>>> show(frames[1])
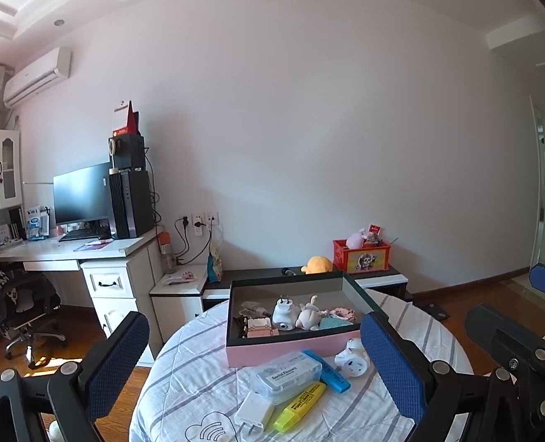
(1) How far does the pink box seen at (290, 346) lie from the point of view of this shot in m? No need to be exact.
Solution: 0.4
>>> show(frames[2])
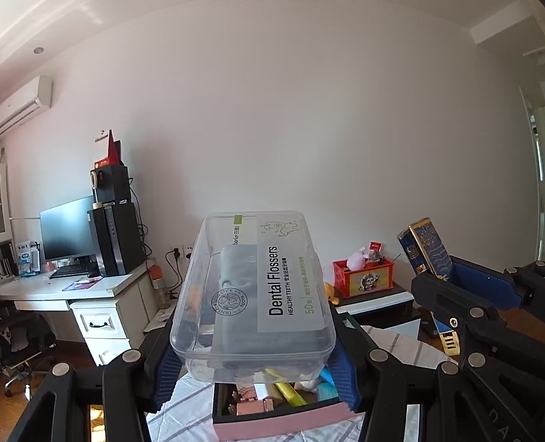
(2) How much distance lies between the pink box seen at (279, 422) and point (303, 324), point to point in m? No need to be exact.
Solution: 0.3
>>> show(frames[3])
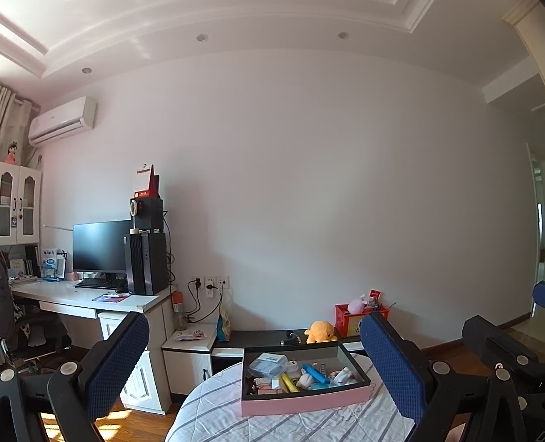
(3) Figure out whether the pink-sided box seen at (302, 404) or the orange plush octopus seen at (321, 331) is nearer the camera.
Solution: pink-sided box
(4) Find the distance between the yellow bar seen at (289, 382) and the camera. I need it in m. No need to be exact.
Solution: 0.5
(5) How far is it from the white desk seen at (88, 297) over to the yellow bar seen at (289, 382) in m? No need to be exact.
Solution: 1.3
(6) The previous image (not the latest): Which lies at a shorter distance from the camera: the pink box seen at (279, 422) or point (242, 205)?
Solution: pink box seen at (279, 422)
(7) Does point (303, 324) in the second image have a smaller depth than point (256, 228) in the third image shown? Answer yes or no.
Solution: yes
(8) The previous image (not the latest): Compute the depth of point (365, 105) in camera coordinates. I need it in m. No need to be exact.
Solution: 1.5
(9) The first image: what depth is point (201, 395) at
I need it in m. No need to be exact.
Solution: 0.3
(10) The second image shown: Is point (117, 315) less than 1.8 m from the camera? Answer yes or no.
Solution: yes
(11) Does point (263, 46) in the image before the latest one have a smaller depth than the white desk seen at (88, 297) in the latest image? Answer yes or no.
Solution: no
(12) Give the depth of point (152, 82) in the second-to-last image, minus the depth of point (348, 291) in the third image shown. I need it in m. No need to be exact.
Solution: -0.3
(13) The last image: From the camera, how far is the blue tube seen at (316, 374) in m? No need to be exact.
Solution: 0.5
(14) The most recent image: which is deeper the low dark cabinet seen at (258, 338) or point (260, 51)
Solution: point (260, 51)
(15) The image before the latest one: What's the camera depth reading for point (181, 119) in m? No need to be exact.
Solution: 1.4
